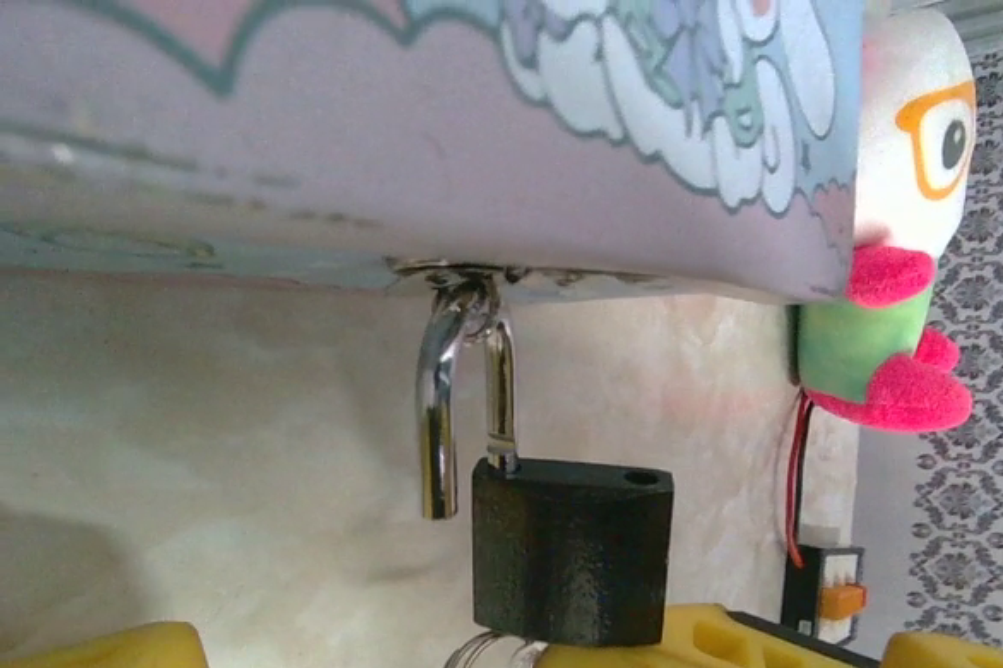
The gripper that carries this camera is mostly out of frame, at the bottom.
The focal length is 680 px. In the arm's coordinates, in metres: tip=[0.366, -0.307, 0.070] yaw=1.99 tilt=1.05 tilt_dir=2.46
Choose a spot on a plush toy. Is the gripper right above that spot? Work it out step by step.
Plush toy: at (873, 367)
Where the gripper would land: (299, 594)
Gap right in the image: about 0.285 m
Gap up in the image: about 0.046 m
Image right, in the arm's axes = (cos(yaw), sin(yaw)) = (cos(1.99), sin(1.99)) = (-0.407, 0.913)
Image up, in the arm's axes = (-sin(yaw), cos(yaw)) = (-0.913, -0.407)
Move = gap right * image right + gap up * image up = 0.285 * (-0.407, 0.913) + 0.046 * (-0.913, -0.407) = (-0.158, 0.241) m
Target = tip + move = (0.366, -0.307) + (-0.158, 0.241) = (0.208, -0.066) m
Distance to move = sqrt((-0.158)^2 + 0.241^2) = 0.288 m
Lined up (within 0.02 m)? 0.288 >= 0.02, so no
